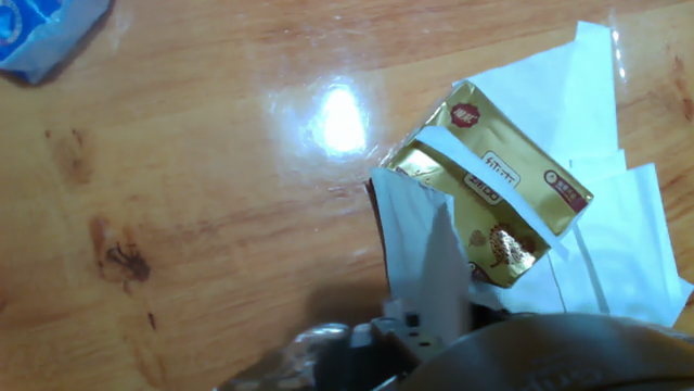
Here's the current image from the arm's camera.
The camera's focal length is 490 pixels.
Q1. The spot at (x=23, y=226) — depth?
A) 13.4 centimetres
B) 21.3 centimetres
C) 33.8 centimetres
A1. C)

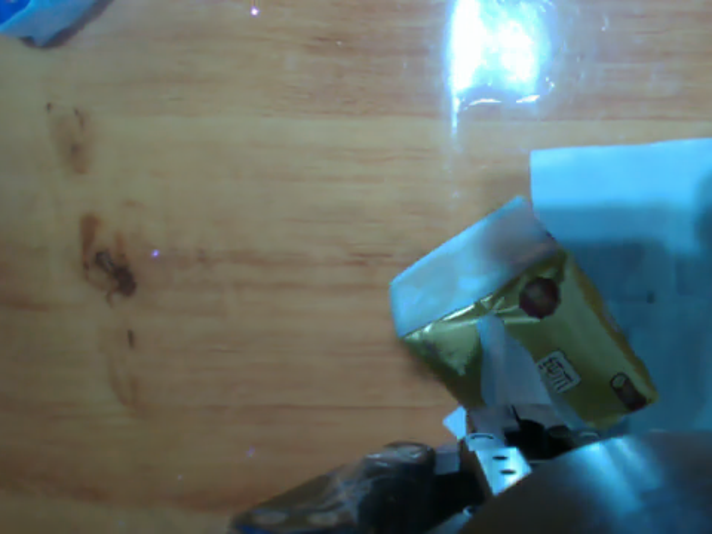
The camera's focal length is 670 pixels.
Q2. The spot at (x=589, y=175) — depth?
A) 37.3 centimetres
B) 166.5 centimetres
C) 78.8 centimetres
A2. A)

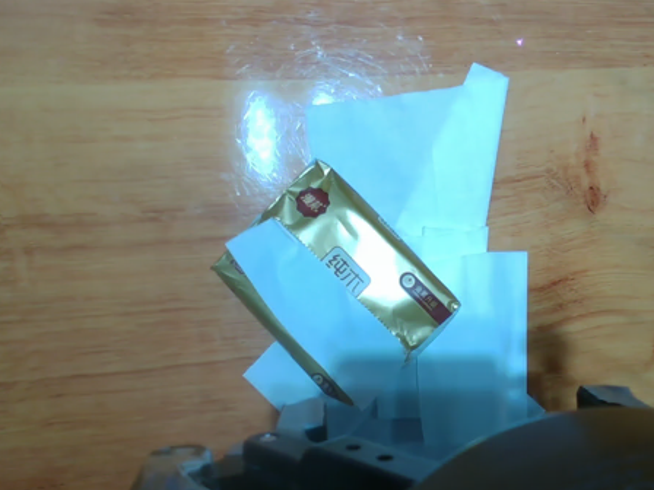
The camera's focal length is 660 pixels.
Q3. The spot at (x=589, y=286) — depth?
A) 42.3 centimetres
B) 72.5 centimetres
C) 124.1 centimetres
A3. A)

